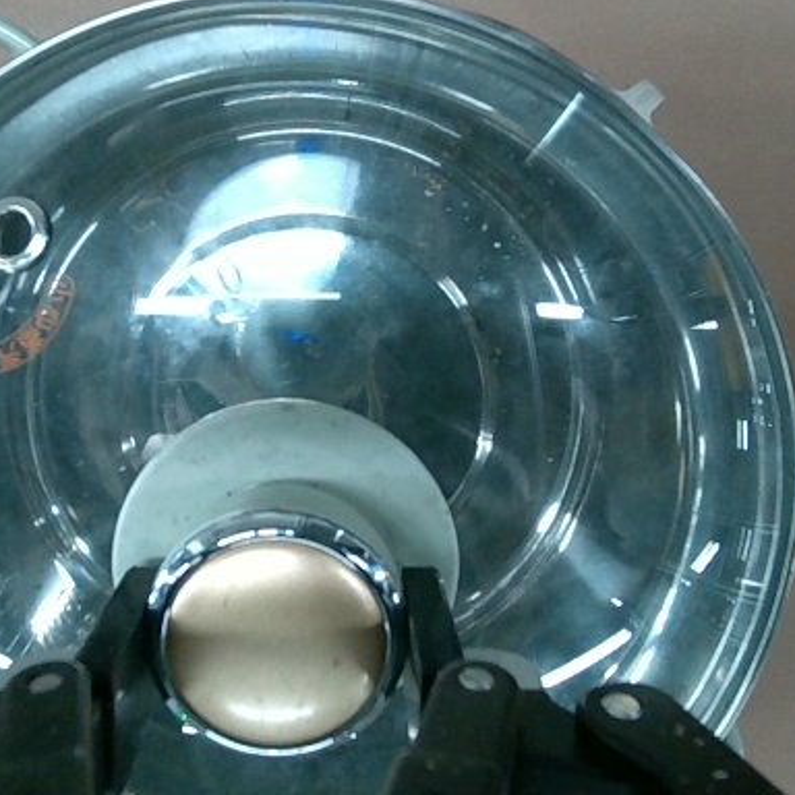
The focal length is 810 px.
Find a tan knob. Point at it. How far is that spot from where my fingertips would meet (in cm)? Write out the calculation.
Where the fingertips would meet: at (281, 611), depth ~ 16.4 cm
Tan knob: at (274, 640), depth ~ 13.1 cm
Ahead = object depth - fingertip depth = 13.1 - 16.4 = -3.3 cm
Right of the fingertips ~ 0.1 cm
Down from the fingertips ~ -0.8 cm
Distance = sqrt(ahead**2 + right**2 + down**2) = sqrt((-3.3)**2 + 0.1**2 + (-0.8)**2) = 3.4 cm
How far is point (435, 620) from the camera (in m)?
0.135
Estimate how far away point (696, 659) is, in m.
0.199
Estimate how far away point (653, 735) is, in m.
0.100
